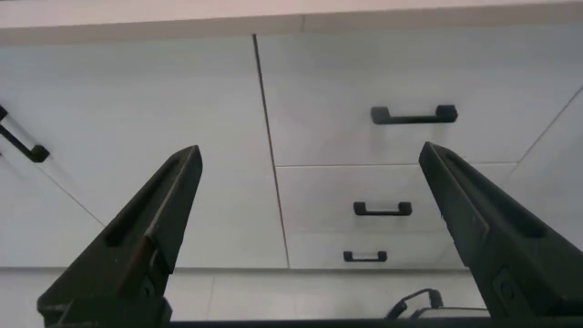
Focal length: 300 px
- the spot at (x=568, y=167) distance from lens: 46.0 centimeters
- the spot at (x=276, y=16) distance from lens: 27.3 centimeters
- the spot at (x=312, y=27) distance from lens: 28.3 centimeters
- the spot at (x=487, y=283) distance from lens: 8.6 centimeters
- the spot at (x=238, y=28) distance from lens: 28.7 centimeters
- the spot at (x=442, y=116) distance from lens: 36.8 centimeters
